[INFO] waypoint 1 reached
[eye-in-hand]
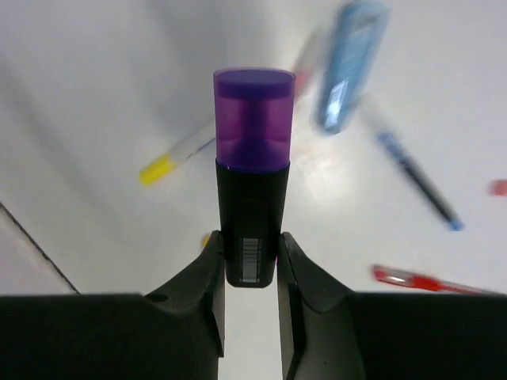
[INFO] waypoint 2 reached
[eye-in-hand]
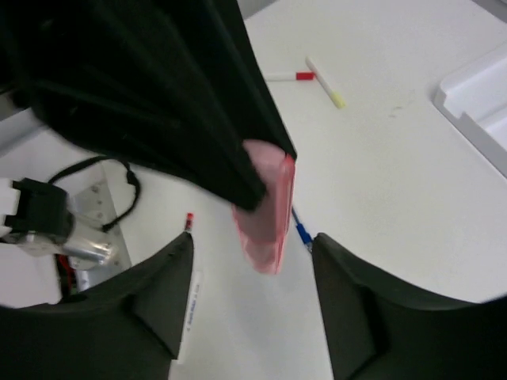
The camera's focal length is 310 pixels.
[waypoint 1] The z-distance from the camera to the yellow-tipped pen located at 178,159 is 24 centimeters.
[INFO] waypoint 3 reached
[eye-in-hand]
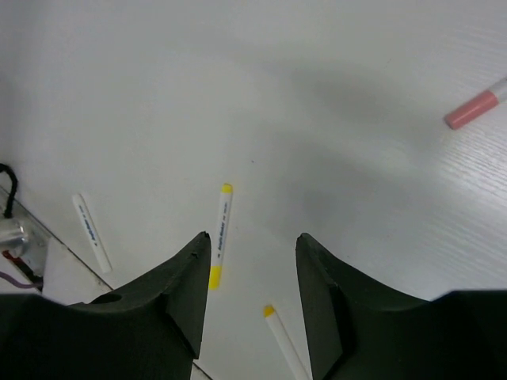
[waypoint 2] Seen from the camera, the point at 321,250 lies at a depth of 13 centimeters.
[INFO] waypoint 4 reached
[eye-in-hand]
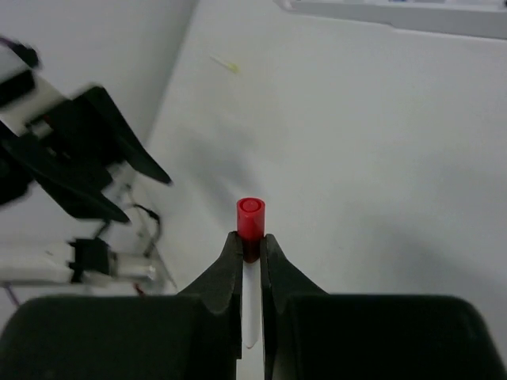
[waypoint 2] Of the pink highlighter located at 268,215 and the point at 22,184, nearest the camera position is the pink highlighter located at 268,215.
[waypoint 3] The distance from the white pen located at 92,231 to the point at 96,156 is 11 centimeters.
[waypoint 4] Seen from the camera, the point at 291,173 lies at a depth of 42 centimeters.
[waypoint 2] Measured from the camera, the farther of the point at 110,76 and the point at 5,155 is the point at 5,155.
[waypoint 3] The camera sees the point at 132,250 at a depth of 42 centimeters.
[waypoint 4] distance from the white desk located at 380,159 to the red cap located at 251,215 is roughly 24 centimeters
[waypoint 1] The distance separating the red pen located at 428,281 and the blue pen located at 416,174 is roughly 11 centimeters.
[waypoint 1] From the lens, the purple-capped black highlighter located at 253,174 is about 11 centimeters away.
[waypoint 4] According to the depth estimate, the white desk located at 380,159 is 33 centimeters from the camera.
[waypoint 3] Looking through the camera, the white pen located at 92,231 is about 45 centimeters away.
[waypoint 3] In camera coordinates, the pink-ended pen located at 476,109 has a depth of 22 centimeters.
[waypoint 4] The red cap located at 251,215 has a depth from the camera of 13 centimeters.
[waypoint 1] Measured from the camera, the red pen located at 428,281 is 29 centimeters away.
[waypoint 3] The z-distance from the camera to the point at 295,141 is 29 centimeters.
